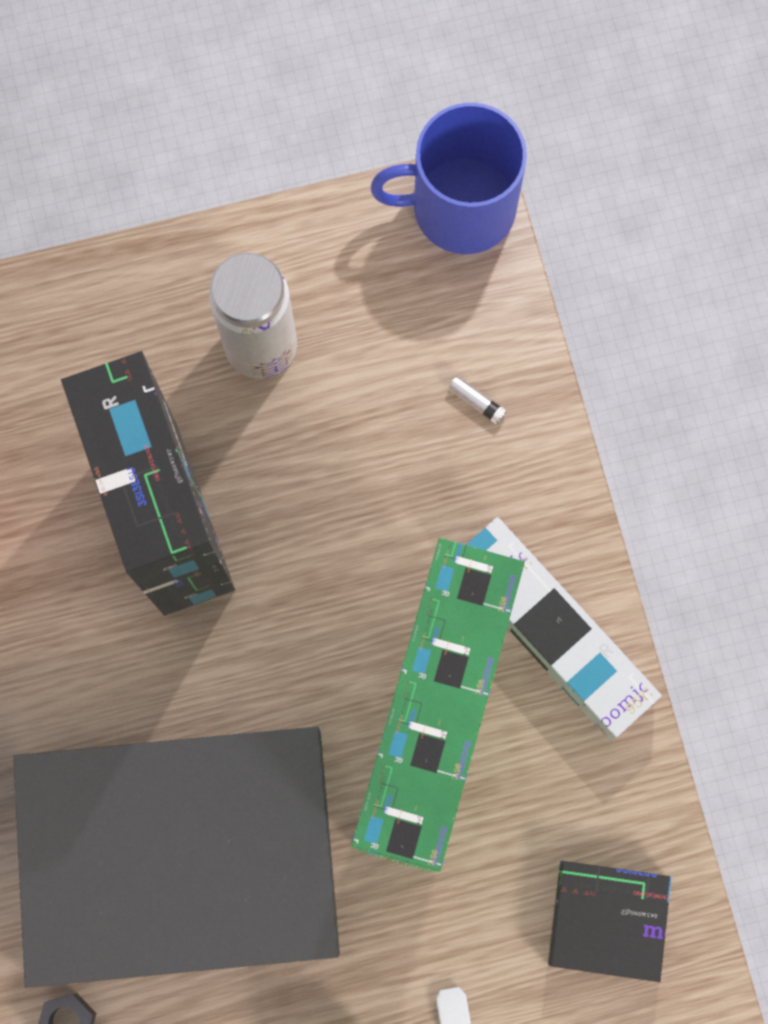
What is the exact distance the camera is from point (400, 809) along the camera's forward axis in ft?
3.393

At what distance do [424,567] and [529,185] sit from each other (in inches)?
45.64

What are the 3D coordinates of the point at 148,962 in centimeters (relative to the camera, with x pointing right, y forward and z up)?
(-17.5, 128.3, -33.5)

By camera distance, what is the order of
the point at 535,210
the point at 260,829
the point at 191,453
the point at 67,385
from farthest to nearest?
the point at 535,210 > the point at 191,453 > the point at 260,829 > the point at 67,385

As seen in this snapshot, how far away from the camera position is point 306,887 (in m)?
1.293

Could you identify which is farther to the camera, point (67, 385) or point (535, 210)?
point (535, 210)

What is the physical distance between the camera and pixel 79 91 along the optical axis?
96.95 inches

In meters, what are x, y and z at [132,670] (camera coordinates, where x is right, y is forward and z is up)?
(-0.202, 1.386, -0.127)

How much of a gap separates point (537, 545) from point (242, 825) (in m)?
0.329

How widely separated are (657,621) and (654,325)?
413mm

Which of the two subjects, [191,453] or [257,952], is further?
[191,453]

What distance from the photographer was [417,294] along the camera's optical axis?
1450 millimetres

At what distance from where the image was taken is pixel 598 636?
135.0cm

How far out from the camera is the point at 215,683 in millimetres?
1384

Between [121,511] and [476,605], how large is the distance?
28.3 cm

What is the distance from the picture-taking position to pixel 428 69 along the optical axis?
246.8 centimetres

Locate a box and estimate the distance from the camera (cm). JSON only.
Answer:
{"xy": [610, 921], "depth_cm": 131.9}

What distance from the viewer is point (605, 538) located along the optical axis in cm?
140.7

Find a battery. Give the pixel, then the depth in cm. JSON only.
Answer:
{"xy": [477, 400], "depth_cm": 141.7}
